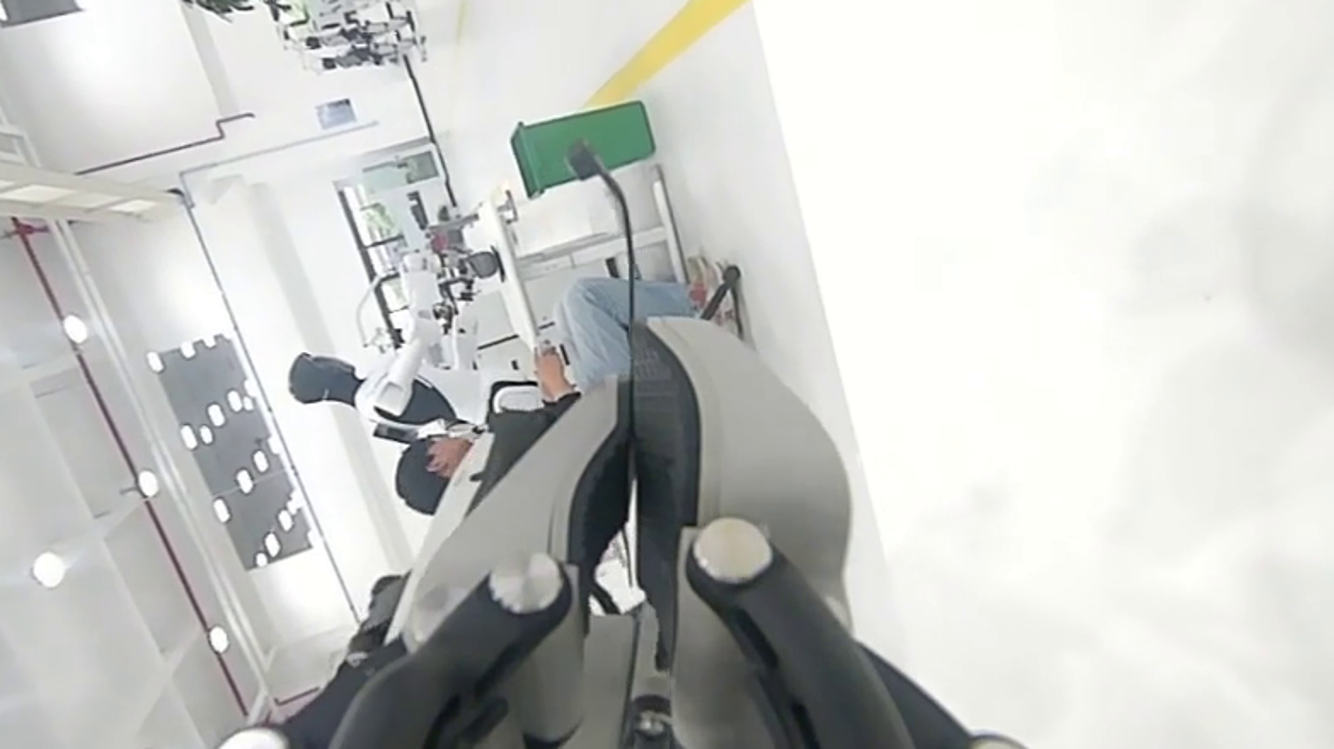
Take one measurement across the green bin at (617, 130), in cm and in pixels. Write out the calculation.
True span ≈ 47.6 cm
Edges: (516, 163), (649, 127)
Apparent span = √((649 - 516)² + (163 - 127)²) = 138 px
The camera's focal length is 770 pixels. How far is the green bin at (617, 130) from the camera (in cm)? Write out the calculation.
Depth = focal length × true span / apparent span = 770 × 47.6 / 138 = 265.6 cm
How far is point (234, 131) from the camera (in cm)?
675.5
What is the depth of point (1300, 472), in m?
0.21
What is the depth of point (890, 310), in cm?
38.1
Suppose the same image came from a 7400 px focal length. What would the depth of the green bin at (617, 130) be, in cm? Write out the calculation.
Depth = focal length × true span / apparent span = 7400 × 47.6 / 138 = 2552.5 cm
